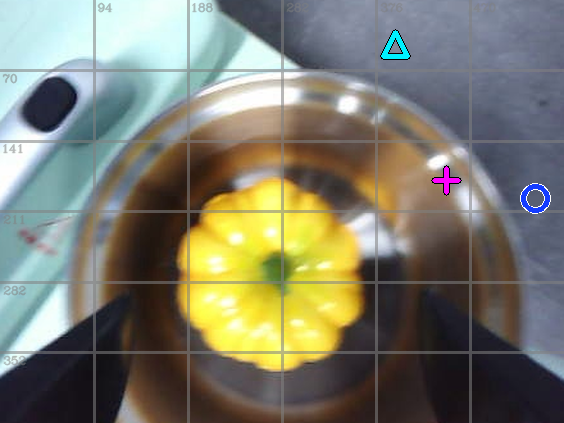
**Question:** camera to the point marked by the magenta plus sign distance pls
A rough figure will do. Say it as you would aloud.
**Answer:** twenty centimetres

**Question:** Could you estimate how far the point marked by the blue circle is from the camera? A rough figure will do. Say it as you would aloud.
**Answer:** thirty-five centimetres

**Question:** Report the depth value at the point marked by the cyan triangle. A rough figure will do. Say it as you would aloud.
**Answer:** thirty-five centimetres

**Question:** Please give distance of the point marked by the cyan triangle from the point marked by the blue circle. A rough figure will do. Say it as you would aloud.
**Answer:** twelve centimetres

